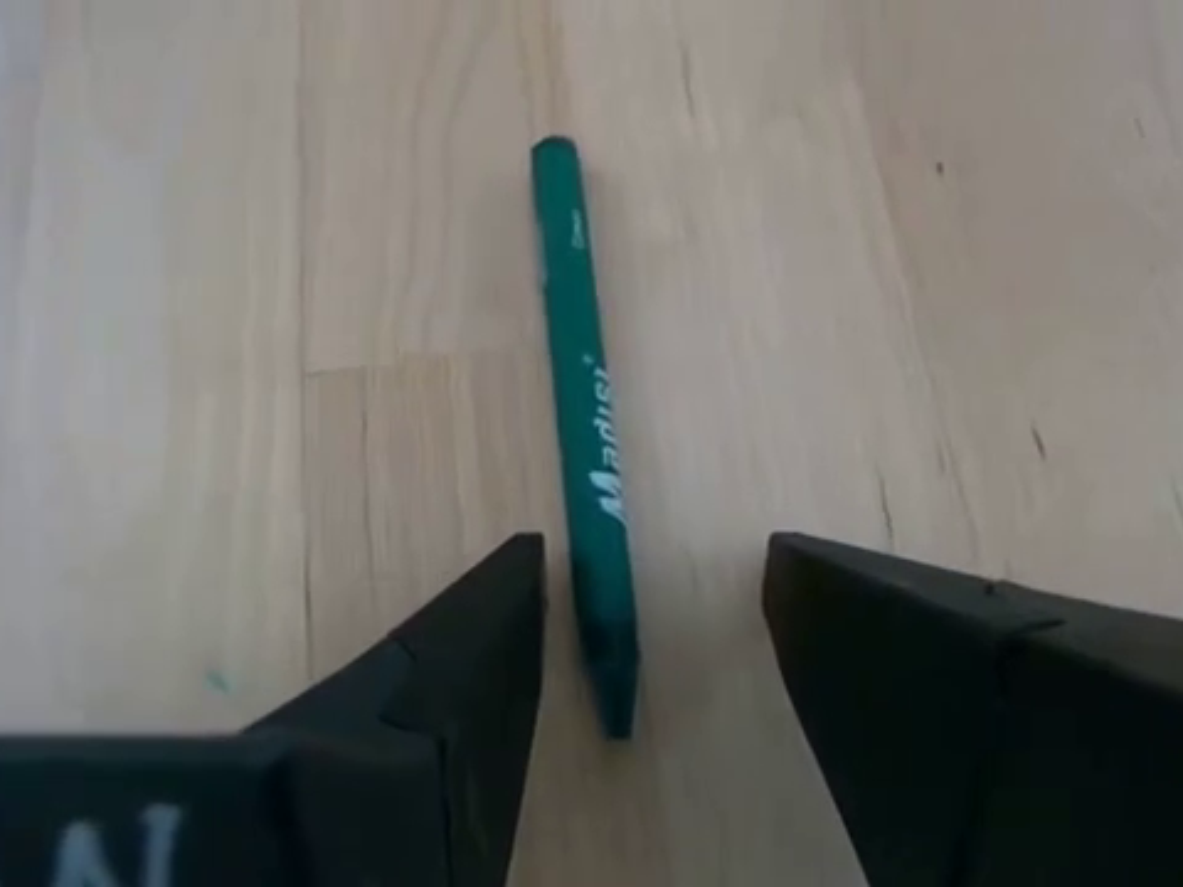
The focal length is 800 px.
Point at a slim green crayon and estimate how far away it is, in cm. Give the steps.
Pixel: (585, 420)
Endpoints: (556, 136), (619, 736)
Size in the image = √((619 − 556)² + (736 − 136)²) = 603 px
Real size ≈ 8.8 cm
Distance from the camera = focal length × real size / size in the image = 800 × 8.8 / 603 = 11.7 cm
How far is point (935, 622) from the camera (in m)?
0.072
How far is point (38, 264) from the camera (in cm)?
12.6
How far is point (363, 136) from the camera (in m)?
0.129
